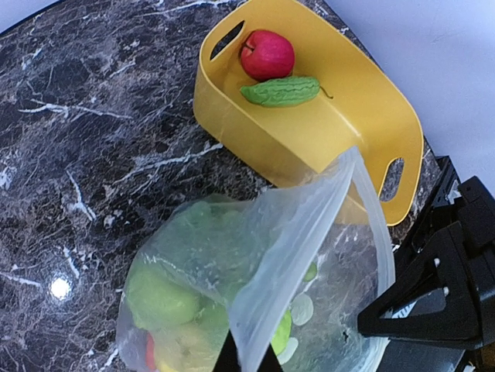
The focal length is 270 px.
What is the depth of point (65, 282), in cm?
25.3
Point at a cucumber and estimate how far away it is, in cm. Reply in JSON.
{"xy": [280, 91], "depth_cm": 34.7}
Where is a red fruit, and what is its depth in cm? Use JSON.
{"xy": [267, 54], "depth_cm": 33.0}
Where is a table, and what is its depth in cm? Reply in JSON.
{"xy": [93, 116], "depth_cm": 29.8}
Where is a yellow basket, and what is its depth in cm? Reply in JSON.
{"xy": [247, 136], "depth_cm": 26.7}
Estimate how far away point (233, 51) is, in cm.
34.9
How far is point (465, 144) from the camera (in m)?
0.496
